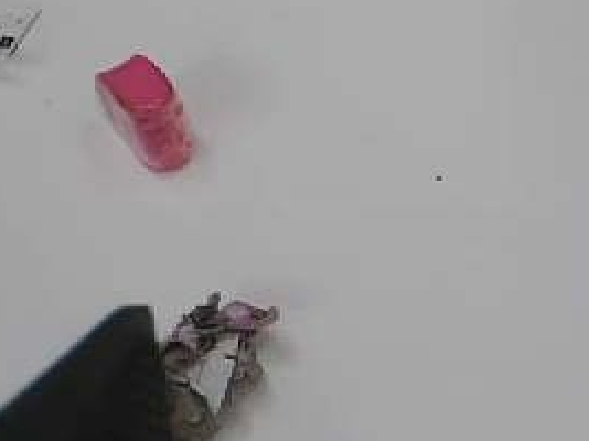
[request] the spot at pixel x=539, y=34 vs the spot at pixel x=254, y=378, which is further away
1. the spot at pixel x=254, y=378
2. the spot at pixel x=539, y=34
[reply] 2
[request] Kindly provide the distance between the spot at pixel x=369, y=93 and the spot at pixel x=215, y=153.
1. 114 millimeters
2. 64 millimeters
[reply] 2
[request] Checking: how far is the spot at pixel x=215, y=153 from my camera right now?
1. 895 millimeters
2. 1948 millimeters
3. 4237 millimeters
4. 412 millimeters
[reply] 4
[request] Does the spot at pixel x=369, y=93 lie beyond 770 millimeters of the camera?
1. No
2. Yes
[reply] 1
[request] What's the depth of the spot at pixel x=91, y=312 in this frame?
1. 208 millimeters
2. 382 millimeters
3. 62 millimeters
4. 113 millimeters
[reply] 2
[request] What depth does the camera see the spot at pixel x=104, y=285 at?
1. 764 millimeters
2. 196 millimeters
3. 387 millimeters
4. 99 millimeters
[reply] 3
